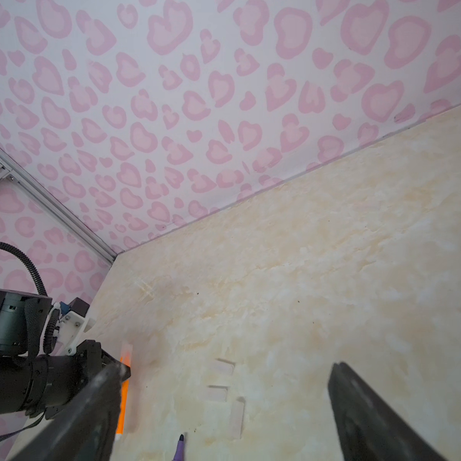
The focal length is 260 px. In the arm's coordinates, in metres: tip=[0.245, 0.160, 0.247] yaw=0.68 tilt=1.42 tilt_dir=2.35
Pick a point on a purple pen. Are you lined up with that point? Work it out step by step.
Purple pen: pixel (181, 442)
Spot straight below the gripper: below the image
Offset right in the image ≈ -0.217 m
Offset up in the image ≈ 0.069 m
Image right, in the arm's axes = (cos(yaw), sin(yaw)) = (cos(0.68), sin(0.68)) = (0.778, 0.629)
Image up, in the arm's axes = (-sin(yaw), cos(yaw)) = (-0.629, 0.778)
Move = offset right × image right + offset up × image up = -0.217 × (0.778, 0.629) + 0.069 × (-0.629, 0.778) = (-0.212, -0.083) m
Target = tip + move = (0.245, 0.160) + (-0.212, -0.083) = (0.033, 0.077) m
Length of the move = √((-0.212)² + (-0.083)²) = 0.228 m
Lined up (within 0.02 m)? 0.228 ≥ 0.02, so no
